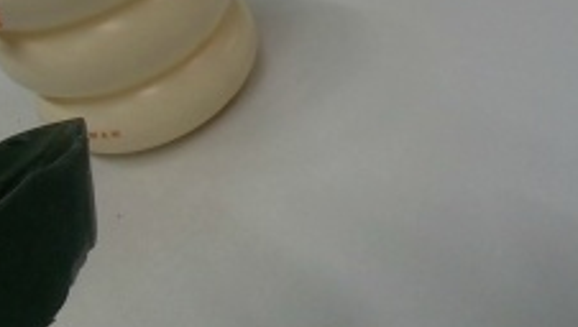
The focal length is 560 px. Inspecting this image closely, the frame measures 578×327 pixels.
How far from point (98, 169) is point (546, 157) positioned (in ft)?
0.577

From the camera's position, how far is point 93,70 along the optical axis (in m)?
0.195

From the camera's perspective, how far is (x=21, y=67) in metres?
0.199

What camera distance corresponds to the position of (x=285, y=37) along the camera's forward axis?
0.269 m

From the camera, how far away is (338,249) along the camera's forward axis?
0.182m

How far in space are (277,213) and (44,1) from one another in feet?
0.340

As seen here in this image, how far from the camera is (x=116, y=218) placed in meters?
0.218

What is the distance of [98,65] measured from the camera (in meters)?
0.194

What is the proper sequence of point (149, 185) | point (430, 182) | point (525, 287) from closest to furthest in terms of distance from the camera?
point (525, 287)
point (430, 182)
point (149, 185)

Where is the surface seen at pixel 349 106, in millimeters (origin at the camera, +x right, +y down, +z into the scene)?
(24, -24, 224)

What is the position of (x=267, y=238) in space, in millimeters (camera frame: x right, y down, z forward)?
(-7, 25, 193)

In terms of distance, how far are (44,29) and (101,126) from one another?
4.4 cm

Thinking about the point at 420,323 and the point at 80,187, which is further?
the point at 420,323

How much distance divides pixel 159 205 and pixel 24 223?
0.478 ft

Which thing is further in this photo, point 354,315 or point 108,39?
point 108,39

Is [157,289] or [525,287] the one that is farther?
[157,289]

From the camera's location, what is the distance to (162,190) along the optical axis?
222 mm

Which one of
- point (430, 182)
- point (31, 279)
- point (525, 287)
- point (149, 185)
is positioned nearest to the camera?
point (31, 279)

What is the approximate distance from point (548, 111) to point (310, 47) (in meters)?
0.109

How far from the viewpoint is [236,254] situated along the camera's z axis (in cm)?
19.2

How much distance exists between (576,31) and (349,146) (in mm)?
104

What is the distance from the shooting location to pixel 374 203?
0.622ft

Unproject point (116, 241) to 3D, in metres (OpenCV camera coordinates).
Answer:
(-0.063, 0.028, 0.211)
